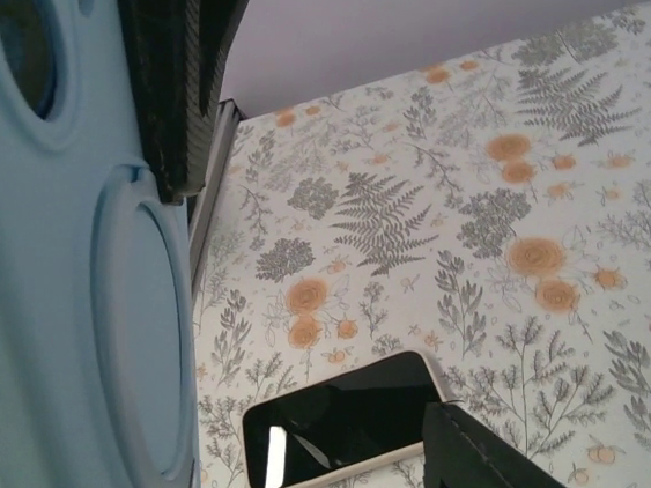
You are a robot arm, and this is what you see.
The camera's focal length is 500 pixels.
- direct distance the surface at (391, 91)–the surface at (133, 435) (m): 0.636
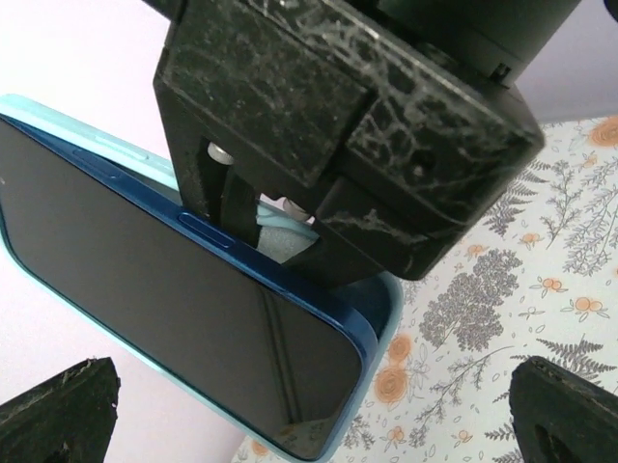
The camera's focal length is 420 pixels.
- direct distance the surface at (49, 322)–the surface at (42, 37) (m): 0.262
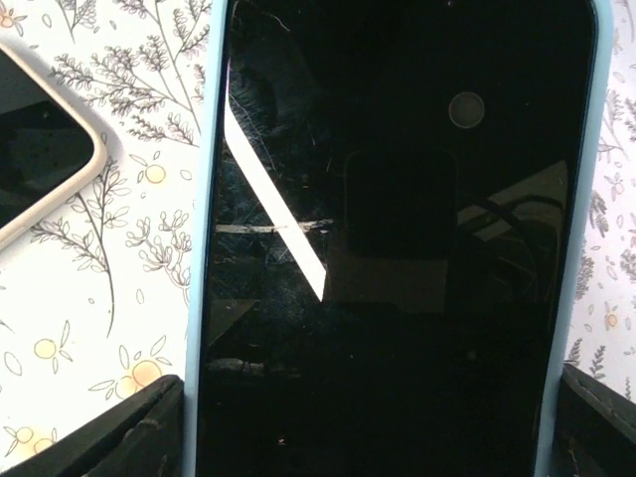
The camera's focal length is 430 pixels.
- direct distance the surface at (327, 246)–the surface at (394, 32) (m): 0.043
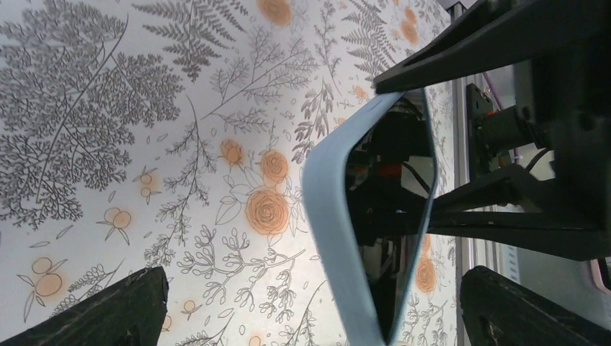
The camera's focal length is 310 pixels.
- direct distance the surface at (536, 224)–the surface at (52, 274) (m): 0.252
